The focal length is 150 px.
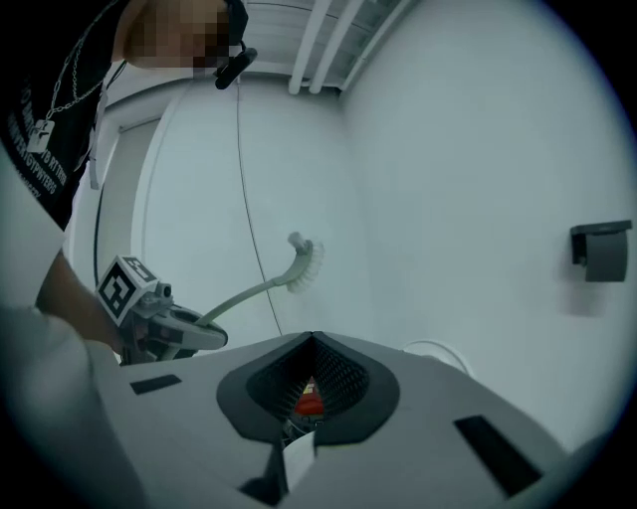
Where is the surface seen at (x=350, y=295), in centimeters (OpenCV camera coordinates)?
(20.9, 24.7, 93.9)

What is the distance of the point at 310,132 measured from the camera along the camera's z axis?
891 mm

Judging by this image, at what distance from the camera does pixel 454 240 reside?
50.9 centimetres

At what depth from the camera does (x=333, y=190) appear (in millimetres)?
928

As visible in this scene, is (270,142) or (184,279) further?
(270,142)

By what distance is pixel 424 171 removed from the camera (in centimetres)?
57.7

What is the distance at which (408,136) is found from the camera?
1.953 ft

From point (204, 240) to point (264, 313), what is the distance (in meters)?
0.510

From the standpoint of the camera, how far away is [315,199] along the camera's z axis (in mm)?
885

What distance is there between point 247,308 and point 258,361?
0.793 meters

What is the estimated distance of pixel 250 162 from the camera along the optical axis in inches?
30.06

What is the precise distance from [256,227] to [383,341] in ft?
3.621

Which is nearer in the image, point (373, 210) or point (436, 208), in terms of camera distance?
point (436, 208)

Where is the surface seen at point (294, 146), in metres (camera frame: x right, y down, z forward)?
(-0.158, -0.731, 0.852)

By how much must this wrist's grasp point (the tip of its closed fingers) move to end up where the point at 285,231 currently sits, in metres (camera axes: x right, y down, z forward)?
(-0.178, -0.201, 0.717)

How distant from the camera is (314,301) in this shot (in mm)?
861

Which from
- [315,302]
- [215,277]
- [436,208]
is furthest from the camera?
[315,302]

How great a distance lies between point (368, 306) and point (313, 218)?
69.6 cm

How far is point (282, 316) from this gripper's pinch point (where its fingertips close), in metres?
0.772

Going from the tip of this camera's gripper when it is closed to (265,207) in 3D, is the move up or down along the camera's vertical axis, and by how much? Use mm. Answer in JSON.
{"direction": "up", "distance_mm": 334}

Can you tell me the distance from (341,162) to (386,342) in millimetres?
1297

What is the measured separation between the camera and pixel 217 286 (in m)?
0.697

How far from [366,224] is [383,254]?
25.5 centimetres

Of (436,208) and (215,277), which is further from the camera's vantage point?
(215,277)

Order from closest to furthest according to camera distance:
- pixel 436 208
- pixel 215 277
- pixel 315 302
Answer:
pixel 436 208, pixel 215 277, pixel 315 302

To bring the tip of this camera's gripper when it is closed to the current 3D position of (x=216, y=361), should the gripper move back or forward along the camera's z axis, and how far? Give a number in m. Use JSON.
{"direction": "back", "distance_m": 0.048}

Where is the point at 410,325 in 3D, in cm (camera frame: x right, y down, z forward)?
(52.7, 38.9, 73.8)
